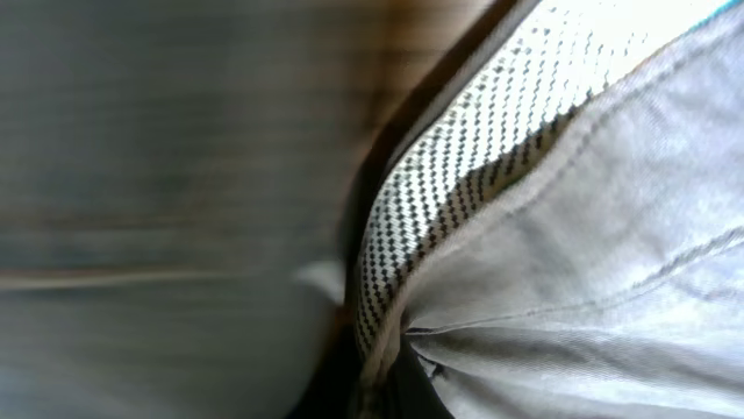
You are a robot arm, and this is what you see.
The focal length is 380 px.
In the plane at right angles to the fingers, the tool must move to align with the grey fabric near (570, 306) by 1.8 inches to the right and 0.7 inches up.
